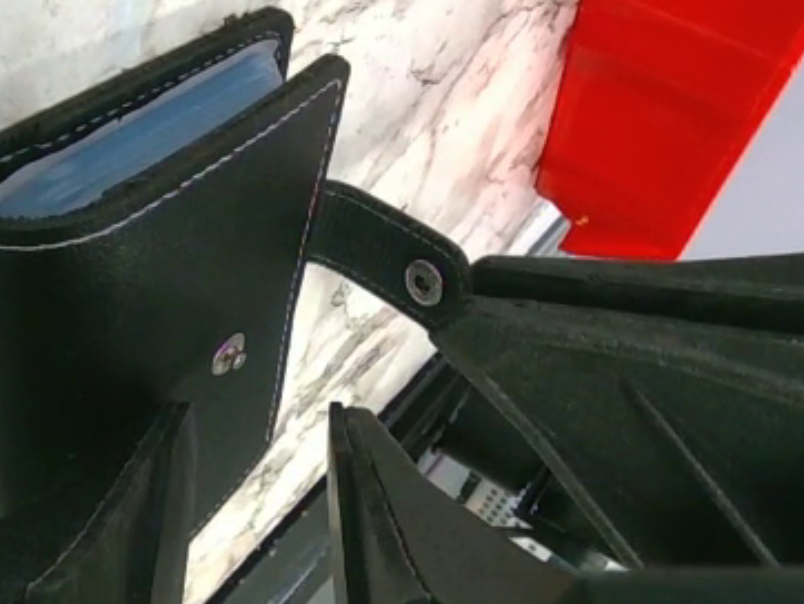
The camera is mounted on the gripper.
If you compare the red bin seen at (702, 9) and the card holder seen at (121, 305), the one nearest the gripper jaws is the card holder.
